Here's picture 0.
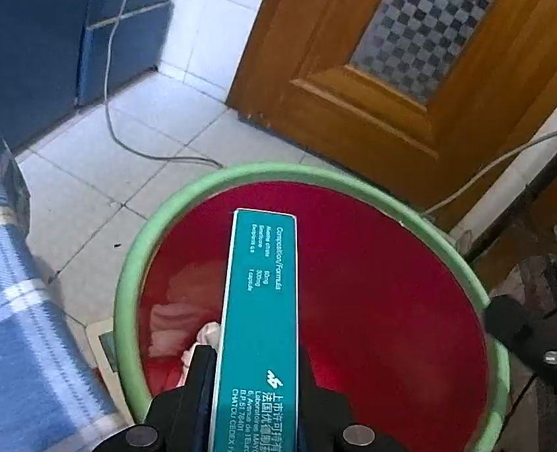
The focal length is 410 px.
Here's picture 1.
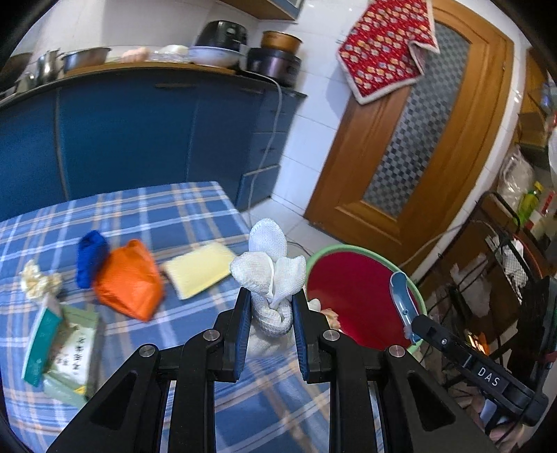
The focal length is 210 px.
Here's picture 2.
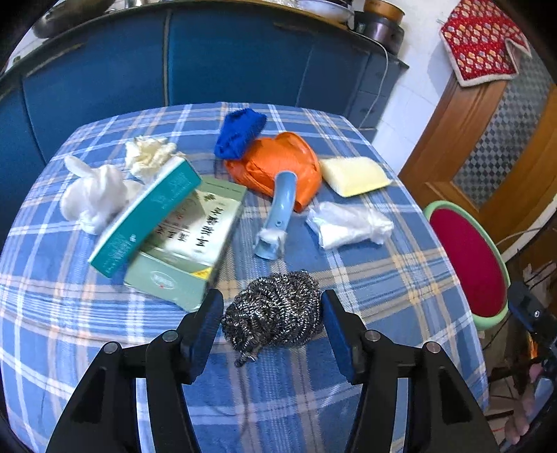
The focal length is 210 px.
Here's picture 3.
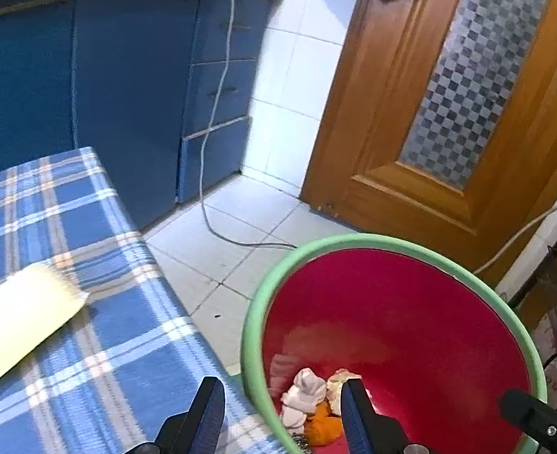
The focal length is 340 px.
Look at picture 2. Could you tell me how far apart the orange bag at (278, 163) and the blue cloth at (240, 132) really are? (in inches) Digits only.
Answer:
1.8
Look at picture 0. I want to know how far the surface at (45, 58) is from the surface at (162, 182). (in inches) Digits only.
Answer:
17.0
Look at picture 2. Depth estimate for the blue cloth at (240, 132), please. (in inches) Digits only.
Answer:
6.3
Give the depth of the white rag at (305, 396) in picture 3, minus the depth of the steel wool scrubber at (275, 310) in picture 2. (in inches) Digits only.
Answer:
11.1
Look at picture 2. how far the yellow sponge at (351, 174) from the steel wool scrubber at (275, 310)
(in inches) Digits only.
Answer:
6.8
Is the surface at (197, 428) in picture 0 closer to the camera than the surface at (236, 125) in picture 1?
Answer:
Yes.
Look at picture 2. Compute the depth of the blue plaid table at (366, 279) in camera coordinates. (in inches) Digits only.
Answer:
6.4
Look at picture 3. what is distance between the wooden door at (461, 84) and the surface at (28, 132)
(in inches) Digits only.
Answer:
44.5
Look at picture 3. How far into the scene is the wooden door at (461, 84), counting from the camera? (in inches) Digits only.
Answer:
35.6
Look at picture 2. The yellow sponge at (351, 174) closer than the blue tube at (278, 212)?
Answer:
No.
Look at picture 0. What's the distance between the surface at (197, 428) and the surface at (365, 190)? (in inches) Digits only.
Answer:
9.8
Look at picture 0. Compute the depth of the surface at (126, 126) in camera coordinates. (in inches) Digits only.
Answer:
42.6
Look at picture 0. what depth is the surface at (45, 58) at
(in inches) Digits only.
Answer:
30.2
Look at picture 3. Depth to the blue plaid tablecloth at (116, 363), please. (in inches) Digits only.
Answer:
5.9
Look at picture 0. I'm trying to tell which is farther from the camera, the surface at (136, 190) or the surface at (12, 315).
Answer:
surface at (136, 190)
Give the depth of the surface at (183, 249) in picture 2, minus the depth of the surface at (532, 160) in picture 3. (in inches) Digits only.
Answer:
-30.2
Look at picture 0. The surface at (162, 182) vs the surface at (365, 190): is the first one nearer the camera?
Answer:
No.
